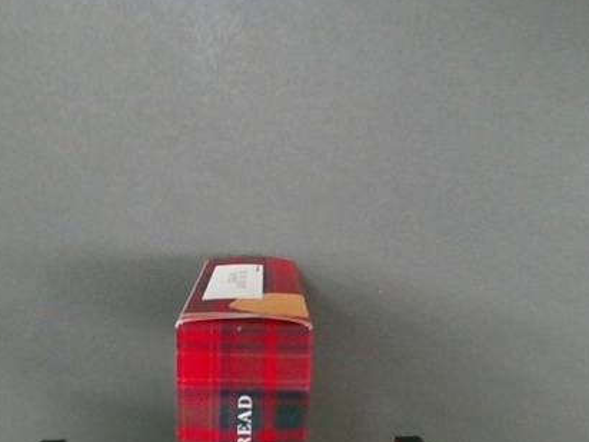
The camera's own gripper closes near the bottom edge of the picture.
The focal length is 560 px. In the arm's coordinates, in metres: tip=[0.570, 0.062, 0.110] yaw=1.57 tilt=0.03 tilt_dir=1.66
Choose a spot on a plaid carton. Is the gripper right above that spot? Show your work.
Plaid carton: at (243, 429)
Spot straight below the gripper: (227, 432)
Offset right in the picture ≈ 0.005 m
Offset up in the picture ≈ 0.001 m
Picture right, in the arm's axes = (cos(yaw), sin(yaw)) = (cos(1.57), sin(1.57)) = (0.001, 1.000)
Picture up, in the arm's axes = (-sin(yaw), cos(yaw)) = (-1.000, 0.001)
Move = offset right · picture right + offset up · picture up = 0.005 · (0.001, 1.000) + 0.001 · (-1.000, 0.001) = (-0.001, 0.005) m
Target = tip + move = (0.570, 0.062) + (-0.001, 0.005) = (0.569, 0.067) m
Distance to move = √((-0.001)² + 0.005²) = 0.005 m
Lined up (within 0.02 m)? 0.005 < 0.02, so yes
